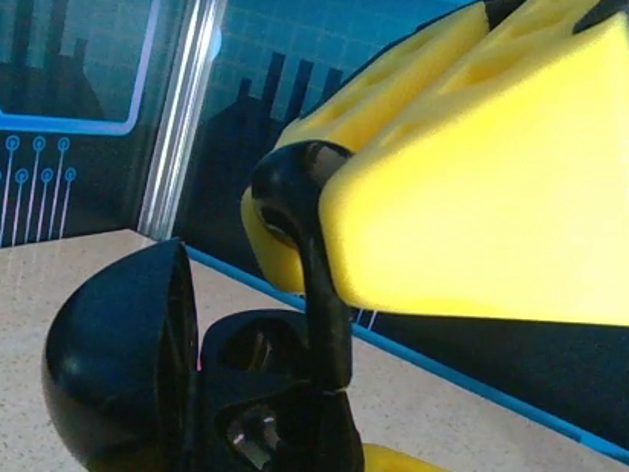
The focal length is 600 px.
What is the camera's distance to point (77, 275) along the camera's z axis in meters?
0.663

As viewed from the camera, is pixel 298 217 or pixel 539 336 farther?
pixel 539 336

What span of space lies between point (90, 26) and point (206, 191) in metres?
0.281

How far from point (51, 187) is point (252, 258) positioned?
0.955 ft

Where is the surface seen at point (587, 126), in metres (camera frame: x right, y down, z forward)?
(0.028, -0.011, 0.064)

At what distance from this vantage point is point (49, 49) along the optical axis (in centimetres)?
64.8

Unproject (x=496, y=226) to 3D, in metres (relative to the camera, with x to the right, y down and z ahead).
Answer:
(0.020, -0.001, 0.066)

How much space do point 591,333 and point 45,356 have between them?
2.327 ft

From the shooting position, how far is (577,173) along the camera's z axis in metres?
0.065

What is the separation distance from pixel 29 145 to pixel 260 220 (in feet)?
2.218

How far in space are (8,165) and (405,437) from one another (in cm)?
51.4

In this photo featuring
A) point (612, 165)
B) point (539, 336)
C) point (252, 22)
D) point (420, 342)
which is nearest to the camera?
point (612, 165)

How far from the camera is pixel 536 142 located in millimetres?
64

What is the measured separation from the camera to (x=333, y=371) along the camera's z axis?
0.077 meters

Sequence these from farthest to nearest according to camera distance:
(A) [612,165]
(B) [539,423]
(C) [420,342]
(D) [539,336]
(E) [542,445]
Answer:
(C) [420,342] > (D) [539,336] > (B) [539,423] > (E) [542,445] > (A) [612,165]

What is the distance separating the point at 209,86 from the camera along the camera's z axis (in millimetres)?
854

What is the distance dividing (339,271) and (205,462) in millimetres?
27

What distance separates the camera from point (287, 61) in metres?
0.802

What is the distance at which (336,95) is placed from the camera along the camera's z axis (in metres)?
0.114

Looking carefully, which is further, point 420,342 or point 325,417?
point 420,342

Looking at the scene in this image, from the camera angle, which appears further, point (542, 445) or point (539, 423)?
point (539, 423)

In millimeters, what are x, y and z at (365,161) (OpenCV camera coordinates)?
(6, -9, 69)

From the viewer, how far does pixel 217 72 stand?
2.778 ft
